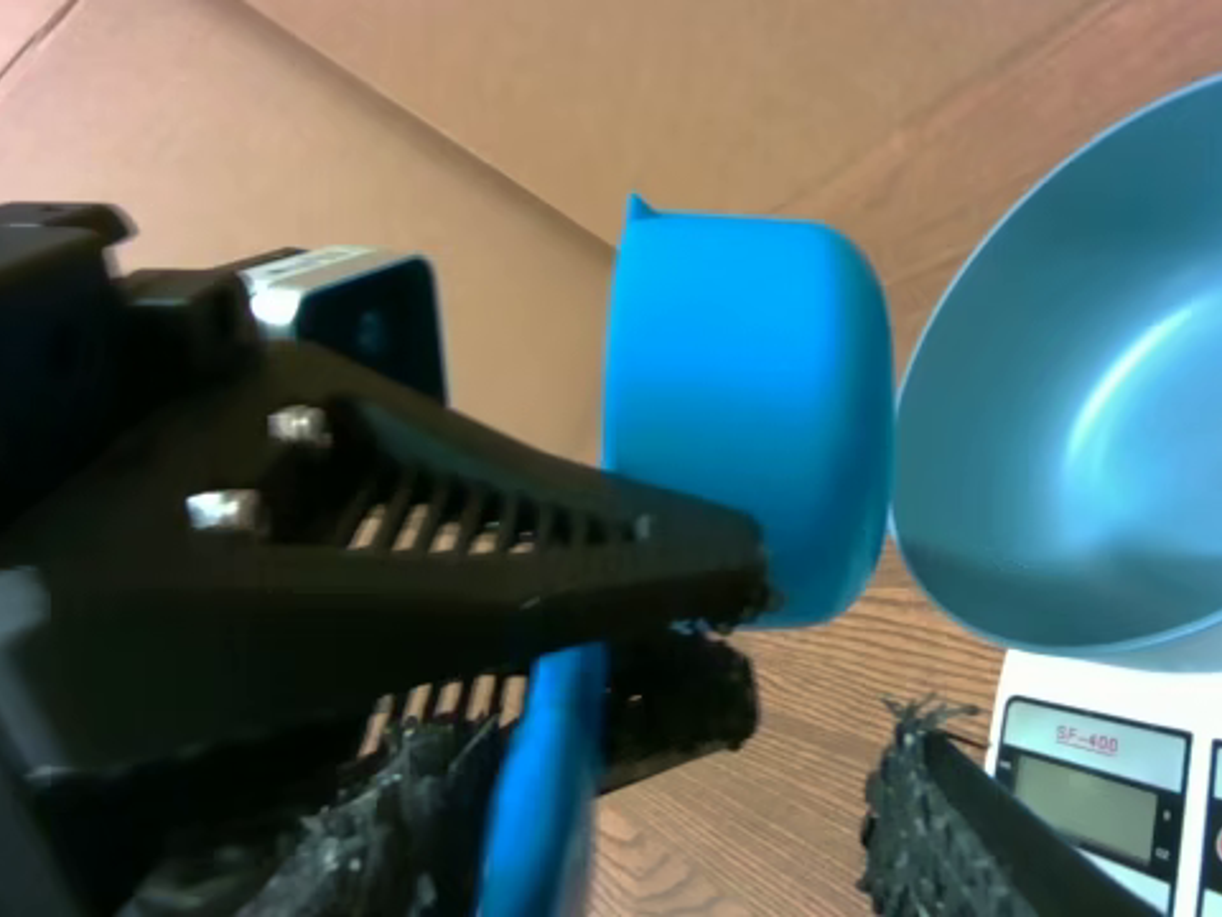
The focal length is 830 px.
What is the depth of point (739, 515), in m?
0.111
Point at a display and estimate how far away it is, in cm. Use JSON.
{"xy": [1095, 811], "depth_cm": 25.2}
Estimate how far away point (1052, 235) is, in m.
0.280
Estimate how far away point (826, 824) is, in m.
0.371
